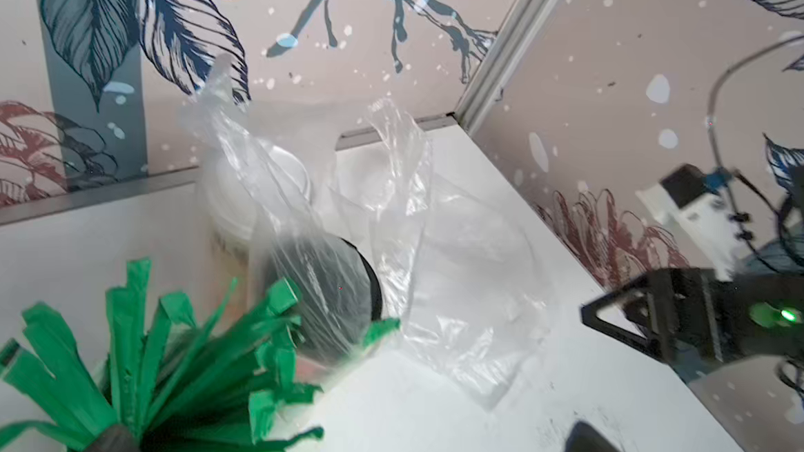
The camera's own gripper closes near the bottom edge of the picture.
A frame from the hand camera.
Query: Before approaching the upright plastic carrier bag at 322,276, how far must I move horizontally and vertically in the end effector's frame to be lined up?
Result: left: 12 millimetres and down: 72 millimetres
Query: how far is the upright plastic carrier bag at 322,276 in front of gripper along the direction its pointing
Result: approx. 144 millimetres
